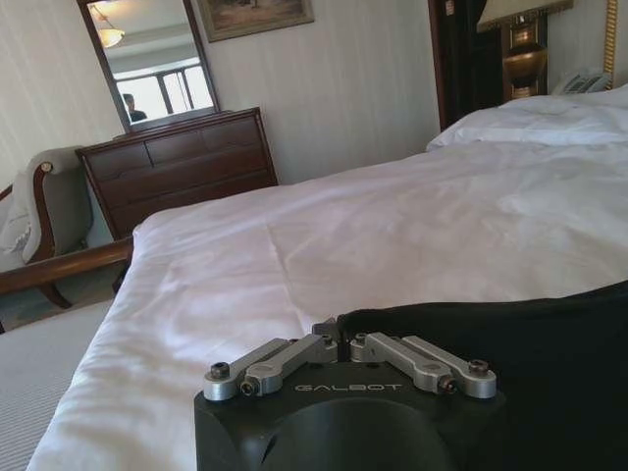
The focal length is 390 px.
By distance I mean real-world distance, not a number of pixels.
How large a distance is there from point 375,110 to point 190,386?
3084mm

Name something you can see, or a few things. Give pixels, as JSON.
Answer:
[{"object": "black fabric", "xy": [530, 353]}]

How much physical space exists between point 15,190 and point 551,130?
293.8 cm

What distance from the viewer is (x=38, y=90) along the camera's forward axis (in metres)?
2.559

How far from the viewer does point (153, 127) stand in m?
2.752

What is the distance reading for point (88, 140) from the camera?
106.93 inches

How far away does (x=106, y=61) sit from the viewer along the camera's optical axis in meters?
2.562

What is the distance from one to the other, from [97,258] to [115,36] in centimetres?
214.2

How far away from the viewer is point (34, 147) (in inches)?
104.20

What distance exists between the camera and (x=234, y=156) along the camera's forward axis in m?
2.533

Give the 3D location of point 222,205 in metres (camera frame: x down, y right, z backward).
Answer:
(-0.095, -0.250, -1.042)

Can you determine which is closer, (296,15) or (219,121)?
(219,121)

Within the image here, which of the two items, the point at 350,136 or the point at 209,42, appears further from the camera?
the point at 350,136

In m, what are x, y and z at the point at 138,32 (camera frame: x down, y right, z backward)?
(-1.397, -1.181, -2.575)

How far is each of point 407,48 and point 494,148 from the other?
2.373m

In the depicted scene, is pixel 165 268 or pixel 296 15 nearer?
pixel 165 268

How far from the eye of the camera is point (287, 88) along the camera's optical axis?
9.683ft

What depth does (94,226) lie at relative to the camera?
282.2 cm
